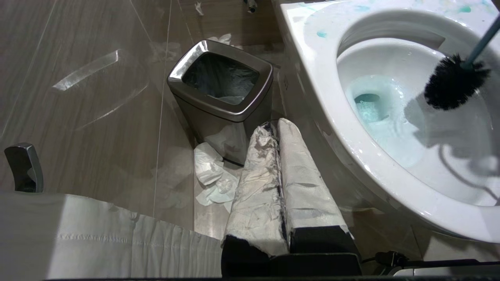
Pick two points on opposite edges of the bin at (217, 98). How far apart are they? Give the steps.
Actual size ≈ 28.8 cm
Endpoints: (195, 137), (245, 51)
Apparent size = √((245 - 195)² + (137 - 51)²) = 99 px
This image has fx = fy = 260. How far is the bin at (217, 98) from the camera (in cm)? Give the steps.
Distance from the camera = focal length × actual size / apparent size = 260 × 28.8 / 99 = 75.6 cm
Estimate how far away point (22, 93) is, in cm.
22.0
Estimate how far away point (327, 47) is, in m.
0.47
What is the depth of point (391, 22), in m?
0.52
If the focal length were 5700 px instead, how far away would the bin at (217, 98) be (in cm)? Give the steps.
Distance from the camera = focal length × actual size / apparent size = 5700 × 28.8 / 99 = 1658.2 cm
